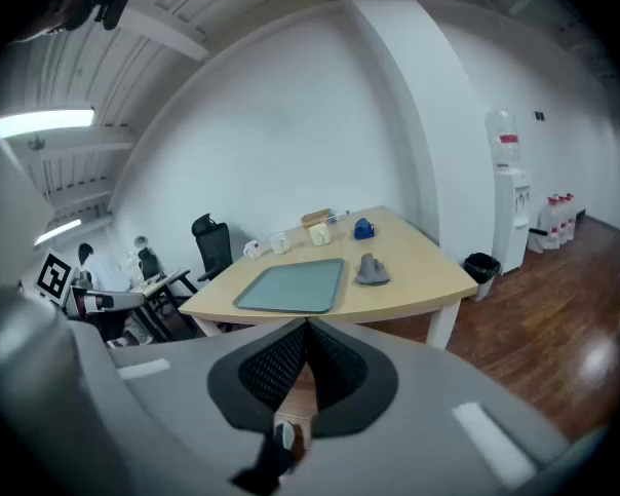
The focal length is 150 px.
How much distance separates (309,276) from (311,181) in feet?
2.96

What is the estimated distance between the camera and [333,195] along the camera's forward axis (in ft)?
3.86

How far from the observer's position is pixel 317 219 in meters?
1.16

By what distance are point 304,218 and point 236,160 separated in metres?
0.82

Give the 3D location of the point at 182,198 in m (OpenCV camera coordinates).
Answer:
(-1.520, -0.574, 1.467)

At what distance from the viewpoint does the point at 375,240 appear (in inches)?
23.76

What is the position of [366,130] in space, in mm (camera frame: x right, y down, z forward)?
(420, -857, 922)

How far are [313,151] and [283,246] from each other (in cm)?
79.9

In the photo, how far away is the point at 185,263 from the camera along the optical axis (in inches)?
75.71

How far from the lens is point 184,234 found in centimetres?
169.6

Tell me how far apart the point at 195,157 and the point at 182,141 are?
303 mm

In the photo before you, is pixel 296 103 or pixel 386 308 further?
pixel 296 103

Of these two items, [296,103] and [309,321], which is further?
[296,103]

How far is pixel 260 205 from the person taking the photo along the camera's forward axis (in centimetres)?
133.1

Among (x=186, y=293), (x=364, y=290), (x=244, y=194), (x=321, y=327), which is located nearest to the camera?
(x=321, y=327)

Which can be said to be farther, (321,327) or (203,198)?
(203,198)

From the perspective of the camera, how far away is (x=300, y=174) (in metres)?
1.15

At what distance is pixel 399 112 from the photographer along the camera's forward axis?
0.79m

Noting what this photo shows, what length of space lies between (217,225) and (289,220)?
26.82 inches

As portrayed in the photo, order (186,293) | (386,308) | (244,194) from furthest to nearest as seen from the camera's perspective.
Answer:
(186,293) → (244,194) → (386,308)

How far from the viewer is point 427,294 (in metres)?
0.28

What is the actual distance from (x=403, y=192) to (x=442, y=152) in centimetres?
41.5

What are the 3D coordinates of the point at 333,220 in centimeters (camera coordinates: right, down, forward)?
(16.6, -19.9, 108.3)
